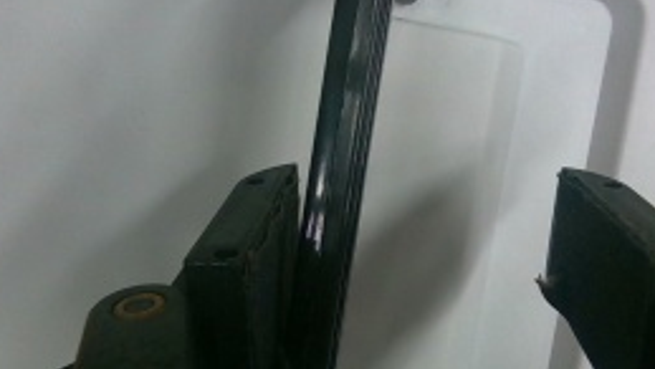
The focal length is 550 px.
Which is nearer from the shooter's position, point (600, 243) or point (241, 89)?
point (600, 243)

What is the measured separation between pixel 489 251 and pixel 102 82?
0.365ft

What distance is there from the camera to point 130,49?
0.14 m

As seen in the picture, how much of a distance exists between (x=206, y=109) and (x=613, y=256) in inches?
4.11

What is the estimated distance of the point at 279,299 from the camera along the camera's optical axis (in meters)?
0.08

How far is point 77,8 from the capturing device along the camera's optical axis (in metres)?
0.14

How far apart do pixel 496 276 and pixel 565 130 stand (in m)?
0.04

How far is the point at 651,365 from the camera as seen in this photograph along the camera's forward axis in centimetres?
7.0

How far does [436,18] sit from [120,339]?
0.11 m

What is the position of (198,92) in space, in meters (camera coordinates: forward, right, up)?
(0.145, -0.033, 0.024)

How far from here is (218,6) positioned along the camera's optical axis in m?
0.14

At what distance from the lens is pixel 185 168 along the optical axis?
5.78 inches

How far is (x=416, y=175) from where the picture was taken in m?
0.15

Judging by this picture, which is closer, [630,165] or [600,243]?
[600,243]

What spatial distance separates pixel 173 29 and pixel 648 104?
13.0 centimetres

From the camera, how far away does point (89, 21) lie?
0.14 meters

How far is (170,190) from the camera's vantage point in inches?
5.79

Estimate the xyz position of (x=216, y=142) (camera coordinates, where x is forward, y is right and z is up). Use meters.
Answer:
(0.146, -0.029, 0.011)

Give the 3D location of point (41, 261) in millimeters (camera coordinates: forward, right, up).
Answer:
(148, -73, -20)

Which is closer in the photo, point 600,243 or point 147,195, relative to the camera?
point 600,243

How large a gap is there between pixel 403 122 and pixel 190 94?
0.183ft
